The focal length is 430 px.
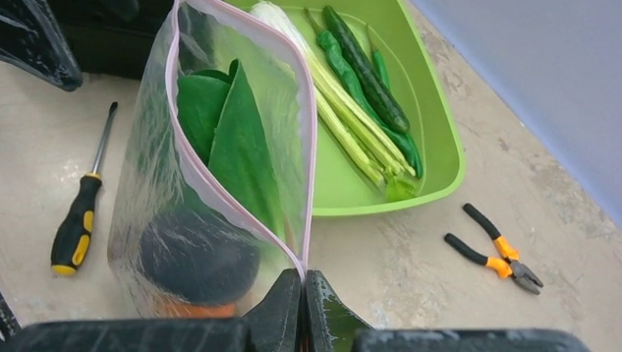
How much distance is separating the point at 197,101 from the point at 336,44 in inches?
18.07

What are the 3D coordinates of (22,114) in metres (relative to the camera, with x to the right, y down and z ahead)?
(-0.311, -0.066, 0.452)

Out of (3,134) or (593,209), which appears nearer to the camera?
(3,134)

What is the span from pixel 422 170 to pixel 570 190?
0.28 m

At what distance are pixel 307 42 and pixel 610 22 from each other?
0.41m

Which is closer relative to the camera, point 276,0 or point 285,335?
point 285,335

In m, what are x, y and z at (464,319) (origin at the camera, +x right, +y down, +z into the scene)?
(0.183, 0.171, 0.509)

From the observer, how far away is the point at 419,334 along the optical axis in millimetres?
34

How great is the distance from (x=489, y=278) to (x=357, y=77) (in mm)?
320

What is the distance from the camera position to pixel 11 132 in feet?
1.45

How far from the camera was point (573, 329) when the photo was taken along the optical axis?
549mm

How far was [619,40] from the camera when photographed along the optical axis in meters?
0.56

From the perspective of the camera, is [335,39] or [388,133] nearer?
[388,133]

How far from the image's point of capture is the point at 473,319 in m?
0.51

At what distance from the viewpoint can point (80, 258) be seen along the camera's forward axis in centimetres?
39.1

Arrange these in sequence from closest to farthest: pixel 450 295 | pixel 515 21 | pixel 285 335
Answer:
1. pixel 285 335
2. pixel 450 295
3. pixel 515 21

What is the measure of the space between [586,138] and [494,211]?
0.672 ft

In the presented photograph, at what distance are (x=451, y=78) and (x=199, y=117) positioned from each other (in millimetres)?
592

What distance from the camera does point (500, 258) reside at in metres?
0.56

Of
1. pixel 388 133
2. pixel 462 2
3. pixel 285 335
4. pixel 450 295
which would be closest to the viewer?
pixel 285 335

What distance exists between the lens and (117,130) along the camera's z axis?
47.7cm

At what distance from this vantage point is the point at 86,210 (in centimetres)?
41.2

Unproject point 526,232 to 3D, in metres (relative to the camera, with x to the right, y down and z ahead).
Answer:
(0.301, 0.079, 0.595)
